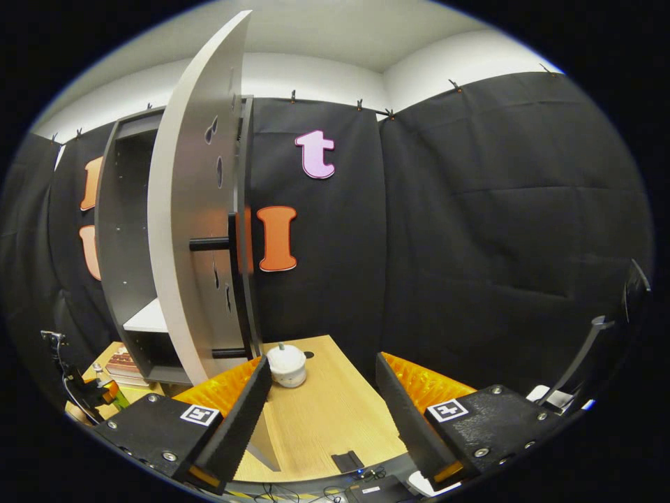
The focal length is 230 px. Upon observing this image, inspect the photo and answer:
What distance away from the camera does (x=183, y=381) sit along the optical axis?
7.64 inches

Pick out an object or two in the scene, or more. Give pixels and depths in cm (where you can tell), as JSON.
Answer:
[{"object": "small white lidded pot", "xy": [287, 364], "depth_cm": 27.4}, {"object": "door", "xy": [185, 231]}]

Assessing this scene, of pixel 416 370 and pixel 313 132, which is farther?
pixel 313 132

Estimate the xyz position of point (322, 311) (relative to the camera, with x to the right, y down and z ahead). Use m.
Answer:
(-0.030, 0.163, 0.520)

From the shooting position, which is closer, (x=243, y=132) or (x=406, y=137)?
(x=243, y=132)

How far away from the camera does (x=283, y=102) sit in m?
0.432

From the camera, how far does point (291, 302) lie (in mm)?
492

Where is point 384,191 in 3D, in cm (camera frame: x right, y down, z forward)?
(12.8, -17.6, 54.5)

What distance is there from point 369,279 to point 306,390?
0.344 m

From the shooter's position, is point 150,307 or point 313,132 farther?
point 313,132

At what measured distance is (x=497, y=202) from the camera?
0.297 meters

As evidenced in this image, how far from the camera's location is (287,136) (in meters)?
0.447

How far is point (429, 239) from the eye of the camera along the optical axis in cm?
45.0

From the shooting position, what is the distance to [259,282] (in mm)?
462

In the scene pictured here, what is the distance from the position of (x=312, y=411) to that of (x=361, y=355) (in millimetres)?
377

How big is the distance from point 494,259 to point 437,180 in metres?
0.218

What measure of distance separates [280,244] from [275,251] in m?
0.021

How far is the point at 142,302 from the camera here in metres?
0.218
